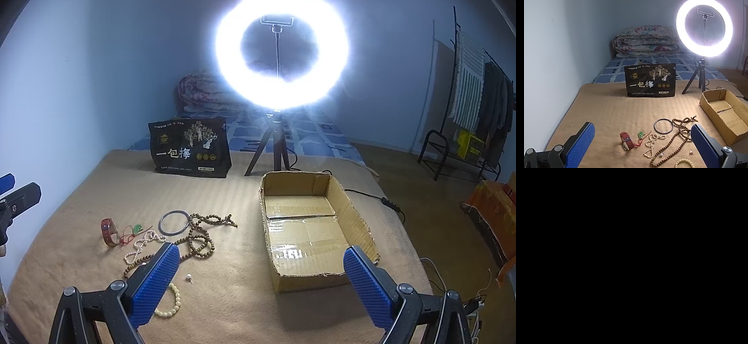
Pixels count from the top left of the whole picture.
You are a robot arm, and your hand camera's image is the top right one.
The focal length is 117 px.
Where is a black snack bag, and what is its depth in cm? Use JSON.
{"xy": [650, 80], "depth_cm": 54.7}
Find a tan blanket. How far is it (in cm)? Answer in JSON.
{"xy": [607, 115], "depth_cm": 46.5}
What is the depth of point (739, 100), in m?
0.388
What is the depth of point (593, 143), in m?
0.346
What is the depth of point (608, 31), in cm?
104.1
